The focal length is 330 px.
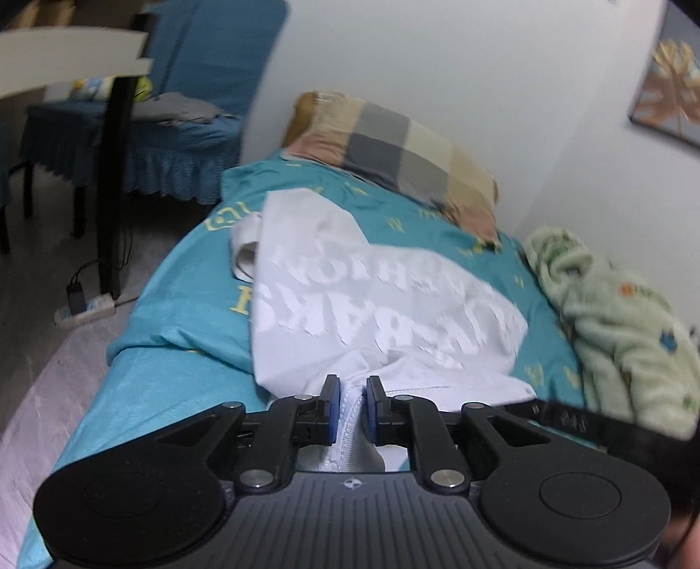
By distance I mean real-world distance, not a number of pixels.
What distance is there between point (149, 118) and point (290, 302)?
30.33 inches

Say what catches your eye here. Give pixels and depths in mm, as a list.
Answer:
- checked pillow (394, 149): 915 mm
- teal bed sheet (184, 298): 297 mm
- white T-shirt (372, 298): 325 mm
- pale green blanket (621, 315): 483 mm
- dark table leg (114, 184): 533 mm
- power strip (83, 307): 594 mm

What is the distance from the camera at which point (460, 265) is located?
2.144ft

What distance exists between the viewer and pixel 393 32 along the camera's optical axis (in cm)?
90.1

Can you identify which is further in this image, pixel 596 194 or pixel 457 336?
pixel 596 194

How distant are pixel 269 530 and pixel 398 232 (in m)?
0.640

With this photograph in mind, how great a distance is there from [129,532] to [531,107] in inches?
62.38

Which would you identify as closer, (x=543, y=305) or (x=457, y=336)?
(x=457, y=336)

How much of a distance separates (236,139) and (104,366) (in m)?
0.737

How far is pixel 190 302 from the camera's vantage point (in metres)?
0.292

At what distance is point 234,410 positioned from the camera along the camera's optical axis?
0.090 meters

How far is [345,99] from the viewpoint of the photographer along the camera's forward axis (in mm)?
936

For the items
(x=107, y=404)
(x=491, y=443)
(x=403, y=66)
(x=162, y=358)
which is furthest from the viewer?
(x=403, y=66)

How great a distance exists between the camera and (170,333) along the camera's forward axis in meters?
0.246

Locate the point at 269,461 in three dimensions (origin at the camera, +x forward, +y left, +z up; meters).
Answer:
(0.065, 0.019, -0.035)

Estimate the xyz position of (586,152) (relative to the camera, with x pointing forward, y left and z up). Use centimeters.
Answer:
(103.3, -101.3, 66.4)

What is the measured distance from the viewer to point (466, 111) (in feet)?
3.587

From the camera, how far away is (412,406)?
9.8 centimetres
